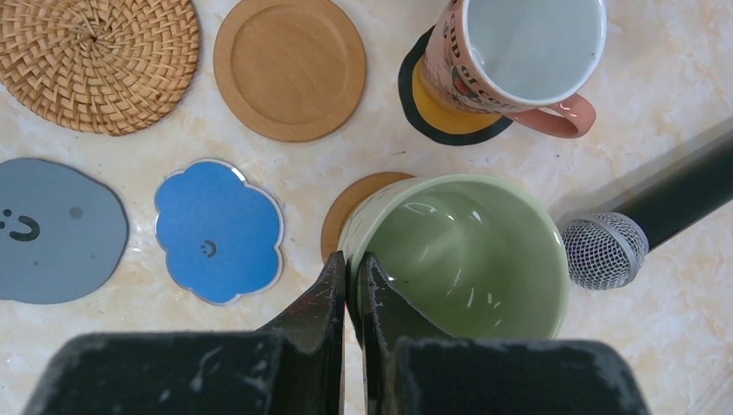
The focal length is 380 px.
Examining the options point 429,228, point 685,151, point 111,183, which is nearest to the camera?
point 429,228

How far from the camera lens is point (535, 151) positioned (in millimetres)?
262

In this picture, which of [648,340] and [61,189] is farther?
[648,340]

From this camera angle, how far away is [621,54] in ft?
0.88

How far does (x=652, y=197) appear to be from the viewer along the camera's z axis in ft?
0.83

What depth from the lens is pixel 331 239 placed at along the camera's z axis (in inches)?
9.36

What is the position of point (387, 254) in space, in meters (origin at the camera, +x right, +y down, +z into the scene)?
(0.011, 0.023, 0.197)

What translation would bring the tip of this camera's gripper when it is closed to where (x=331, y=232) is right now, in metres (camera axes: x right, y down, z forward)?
(-0.018, -0.007, 0.088)

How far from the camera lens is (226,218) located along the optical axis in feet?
0.74

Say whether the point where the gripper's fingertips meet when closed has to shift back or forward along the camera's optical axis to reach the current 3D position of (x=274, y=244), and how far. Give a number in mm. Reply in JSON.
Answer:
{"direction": "forward", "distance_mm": 85}

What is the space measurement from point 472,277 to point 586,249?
9.8 centimetres

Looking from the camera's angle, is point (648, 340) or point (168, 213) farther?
point (648, 340)

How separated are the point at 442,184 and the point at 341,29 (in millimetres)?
139

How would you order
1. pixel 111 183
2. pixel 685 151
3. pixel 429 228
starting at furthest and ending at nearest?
pixel 685 151 → pixel 111 183 → pixel 429 228

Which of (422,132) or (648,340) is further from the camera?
(648,340)

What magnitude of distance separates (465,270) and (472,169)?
8.9cm

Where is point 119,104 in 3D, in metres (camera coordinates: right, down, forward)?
(-0.139, -0.060, 0.208)

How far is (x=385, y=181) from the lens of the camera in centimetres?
24.2

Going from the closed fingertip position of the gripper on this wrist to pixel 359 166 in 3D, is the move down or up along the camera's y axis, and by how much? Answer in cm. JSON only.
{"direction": "up", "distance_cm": 4.8}

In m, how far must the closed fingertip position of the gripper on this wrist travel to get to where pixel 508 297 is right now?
0.07

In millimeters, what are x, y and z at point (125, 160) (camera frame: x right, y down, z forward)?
(-140, -29, 216)

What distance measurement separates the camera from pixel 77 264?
214 millimetres

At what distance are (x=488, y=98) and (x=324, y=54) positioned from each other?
0.11 metres

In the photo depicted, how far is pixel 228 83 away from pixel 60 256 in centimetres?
13.9

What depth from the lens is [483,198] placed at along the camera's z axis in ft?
0.52

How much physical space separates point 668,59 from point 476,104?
20.4 cm

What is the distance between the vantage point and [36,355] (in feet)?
0.71
